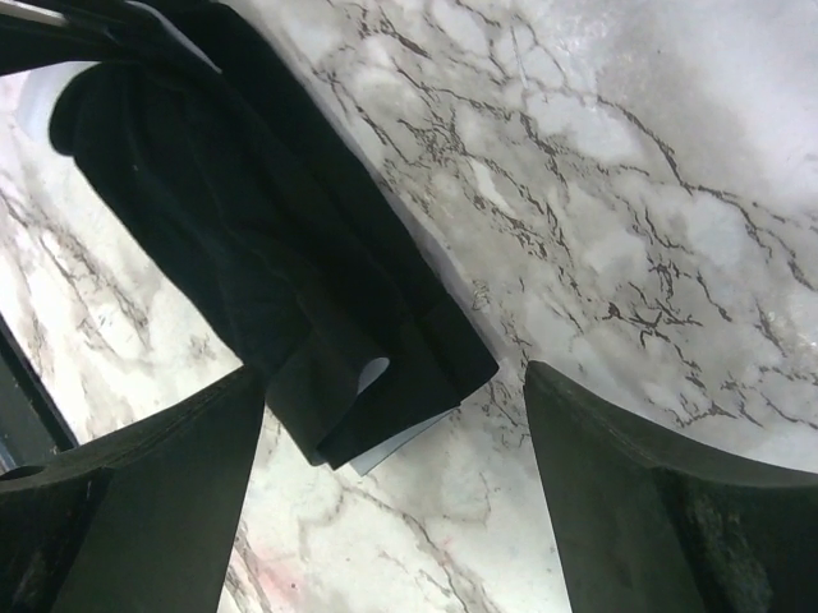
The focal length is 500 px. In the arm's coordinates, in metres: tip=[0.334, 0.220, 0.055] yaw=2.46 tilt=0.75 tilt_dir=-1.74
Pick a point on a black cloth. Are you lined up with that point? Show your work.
Black cloth: pixel (225, 171)
Going straight down, the gripper lands at: (427, 349)
Gap right in the image ≈ -0.066 m
Gap up in the image ≈ 0.060 m
Image right, in the arm's axes = (cos(yaw), sin(yaw)) = (cos(2.46), sin(2.46)) = (-0.777, 0.630)
Image up, in the arm's axes = (-sin(yaw), cos(yaw)) = (-0.630, -0.777)
Move = gap right · image right + gap up · image up = -0.066 · (-0.777, 0.630) + 0.060 · (-0.630, -0.777) = (0.013, -0.088) m
New position = tip + move = (0.334, 0.220) + (0.013, -0.088) = (0.347, 0.132) m
Distance to move = √(0.013² + (-0.088)²) = 0.089 m
Lined up (within 0.02 m)? 0.089 ≥ 0.02, so no
